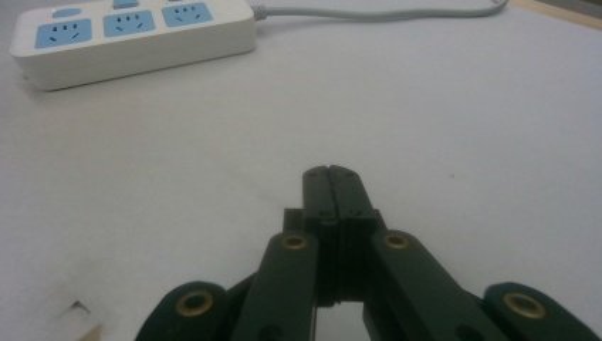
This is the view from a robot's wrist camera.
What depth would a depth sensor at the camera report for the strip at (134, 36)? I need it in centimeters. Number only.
21.6

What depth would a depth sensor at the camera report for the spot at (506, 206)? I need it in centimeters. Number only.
17.2

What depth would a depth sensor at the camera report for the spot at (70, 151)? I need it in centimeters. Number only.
18.6

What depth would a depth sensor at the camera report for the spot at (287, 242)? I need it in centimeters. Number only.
7.5

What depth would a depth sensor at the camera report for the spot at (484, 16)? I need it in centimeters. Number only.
31.7

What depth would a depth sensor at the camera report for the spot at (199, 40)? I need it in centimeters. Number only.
23.5

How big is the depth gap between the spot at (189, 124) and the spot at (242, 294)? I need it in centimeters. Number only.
13.9

